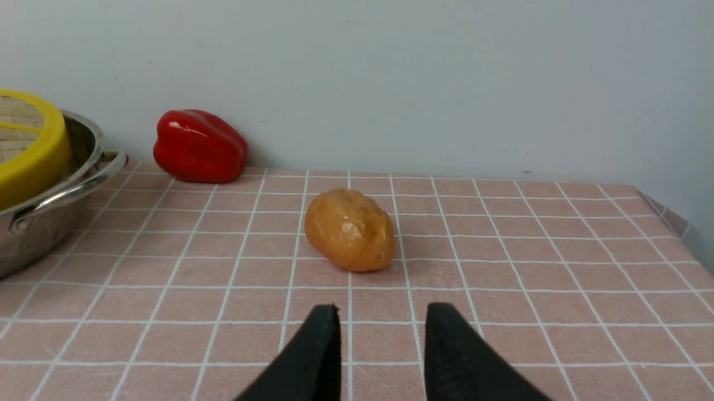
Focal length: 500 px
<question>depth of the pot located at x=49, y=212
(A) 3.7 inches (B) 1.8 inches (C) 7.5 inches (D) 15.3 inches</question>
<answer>(D) 15.3 inches</answer>
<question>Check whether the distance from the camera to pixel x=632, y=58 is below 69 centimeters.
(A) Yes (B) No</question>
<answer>(A) Yes</answer>
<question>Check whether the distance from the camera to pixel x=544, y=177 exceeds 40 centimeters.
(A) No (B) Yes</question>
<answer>(B) Yes</answer>
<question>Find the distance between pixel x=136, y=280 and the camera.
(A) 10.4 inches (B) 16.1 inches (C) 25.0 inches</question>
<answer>(B) 16.1 inches</answer>
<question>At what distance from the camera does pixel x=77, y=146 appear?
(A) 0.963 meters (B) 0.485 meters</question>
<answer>(B) 0.485 meters</answer>
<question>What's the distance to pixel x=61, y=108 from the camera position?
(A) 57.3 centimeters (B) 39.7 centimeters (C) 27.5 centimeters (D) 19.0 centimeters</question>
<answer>(A) 57.3 centimeters</answer>
